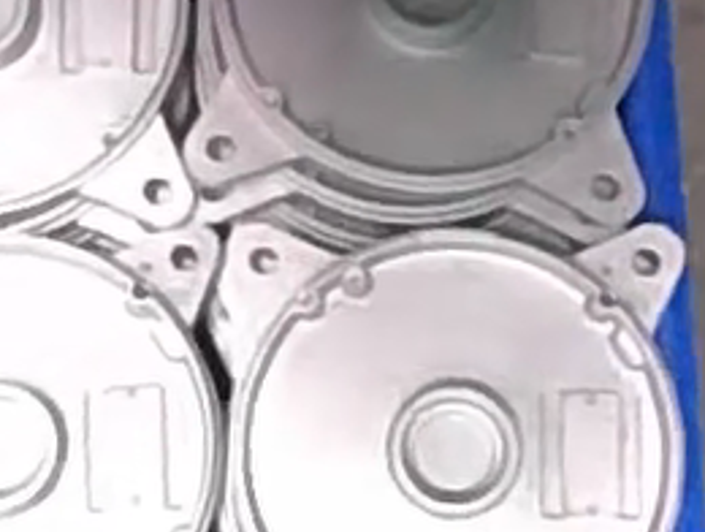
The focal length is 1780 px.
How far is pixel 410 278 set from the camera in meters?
0.595

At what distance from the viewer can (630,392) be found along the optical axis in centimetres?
58.2

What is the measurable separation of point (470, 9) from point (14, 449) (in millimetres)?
207

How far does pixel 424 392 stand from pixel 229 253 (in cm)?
8.4

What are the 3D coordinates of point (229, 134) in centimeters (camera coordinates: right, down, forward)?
(-4.1, -4.3, 58.4)

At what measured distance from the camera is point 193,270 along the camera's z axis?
601mm

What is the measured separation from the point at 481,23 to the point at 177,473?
180 millimetres

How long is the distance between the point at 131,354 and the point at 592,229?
0.523 feet

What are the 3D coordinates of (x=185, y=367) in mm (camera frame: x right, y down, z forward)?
(-55, 34, 585)

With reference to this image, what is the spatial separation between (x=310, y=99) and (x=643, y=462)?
0.161 metres

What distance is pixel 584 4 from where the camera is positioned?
1.965 feet

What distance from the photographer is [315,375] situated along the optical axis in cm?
58.8

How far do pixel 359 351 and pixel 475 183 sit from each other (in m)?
0.067

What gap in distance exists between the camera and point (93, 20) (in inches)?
23.79

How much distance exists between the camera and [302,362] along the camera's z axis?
1.927 feet

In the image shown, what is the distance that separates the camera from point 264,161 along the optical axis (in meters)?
0.583

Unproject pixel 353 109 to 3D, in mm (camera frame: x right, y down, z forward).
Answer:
(0, -52, 592)

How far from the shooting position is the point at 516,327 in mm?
593
